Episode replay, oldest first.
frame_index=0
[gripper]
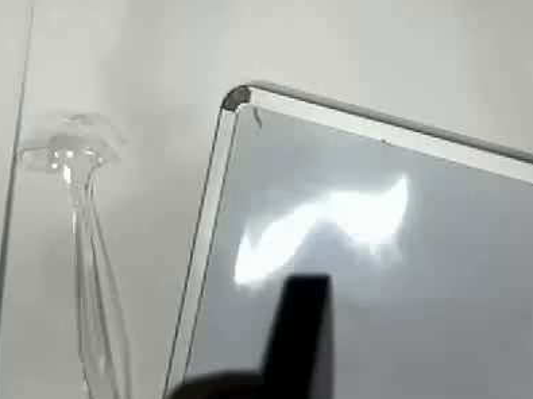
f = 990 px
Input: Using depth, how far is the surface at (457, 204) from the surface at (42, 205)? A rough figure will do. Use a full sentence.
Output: The Euclidean distance from the surface at (457, 204) to the surface at (42, 205) measures 292 millimetres.
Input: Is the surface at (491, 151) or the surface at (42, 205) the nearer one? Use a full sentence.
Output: In the comparison between the surface at (491, 151) and the surface at (42, 205), the closer to the camera is the surface at (491, 151).
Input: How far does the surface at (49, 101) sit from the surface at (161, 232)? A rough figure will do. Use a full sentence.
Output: The straight-line distance between the surface at (161, 232) and the surface at (49, 101) is 122 millimetres.
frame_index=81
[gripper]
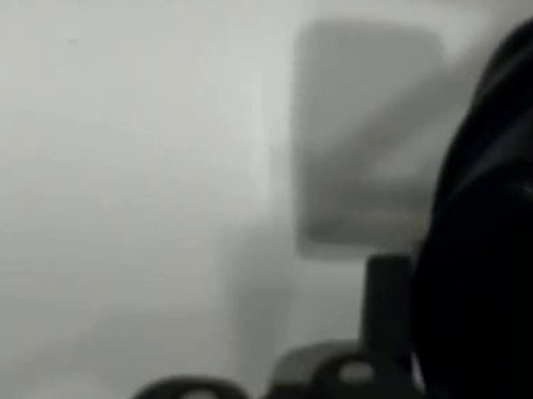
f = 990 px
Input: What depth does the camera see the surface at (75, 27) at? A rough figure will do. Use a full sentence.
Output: The distance between the lens and the surface at (75, 27) is 173 millimetres.
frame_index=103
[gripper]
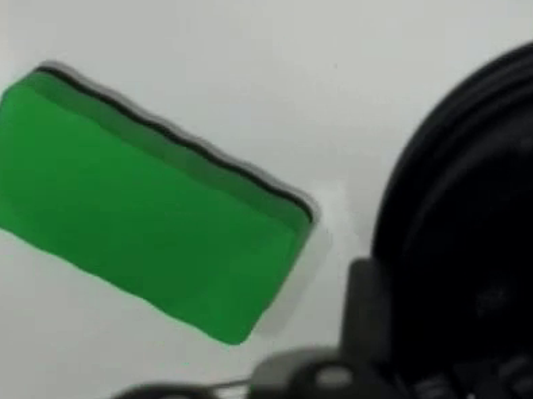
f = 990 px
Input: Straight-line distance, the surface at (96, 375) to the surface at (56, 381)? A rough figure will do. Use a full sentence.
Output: In the real scene, the surface at (96, 375) and the surface at (56, 381) are separated by 18 millimetres, point to point.
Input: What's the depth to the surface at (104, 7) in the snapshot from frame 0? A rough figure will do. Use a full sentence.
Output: Along the camera's viewing axis, the surface at (104, 7) in the snapshot from frame 0 is 699 millimetres out.
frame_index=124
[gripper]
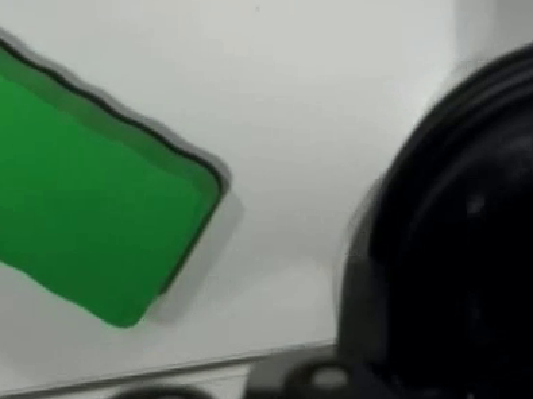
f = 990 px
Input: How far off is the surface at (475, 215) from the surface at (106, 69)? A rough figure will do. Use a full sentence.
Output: The surface at (475, 215) lies at a distance from the surface at (106, 69) of about 169 millimetres.
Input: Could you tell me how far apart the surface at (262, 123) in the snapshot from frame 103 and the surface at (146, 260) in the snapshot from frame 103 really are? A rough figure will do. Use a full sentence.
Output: The estimated distance from the surface at (146, 260) in the snapshot from frame 103 to the surface at (262, 123) in the snapshot from frame 103 is 61 millimetres.
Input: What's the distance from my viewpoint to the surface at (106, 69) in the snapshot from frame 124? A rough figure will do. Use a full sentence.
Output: The range from the camera to the surface at (106, 69) in the snapshot from frame 124 is 300 millimetres.
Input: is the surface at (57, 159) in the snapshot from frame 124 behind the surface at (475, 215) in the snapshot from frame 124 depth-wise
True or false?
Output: true
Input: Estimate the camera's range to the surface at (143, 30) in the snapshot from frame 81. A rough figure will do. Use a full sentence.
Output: The estimated depth of the surface at (143, 30) in the snapshot from frame 81 from the camera is 171 millimetres.
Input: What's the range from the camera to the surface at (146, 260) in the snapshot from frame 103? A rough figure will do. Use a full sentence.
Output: From where the picture was taken, the surface at (146, 260) in the snapshot from frame 103 is about 339 millimetres away.
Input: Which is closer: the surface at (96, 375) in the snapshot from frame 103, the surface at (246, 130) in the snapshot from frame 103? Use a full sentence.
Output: Between the surface at (96, 375) in the snapshot from frame 103 and the surface at (246, 130) in the snapshot from frame 103, the one that comes first in depth is the surface at (246, 130) in the snapshot from frame 103.
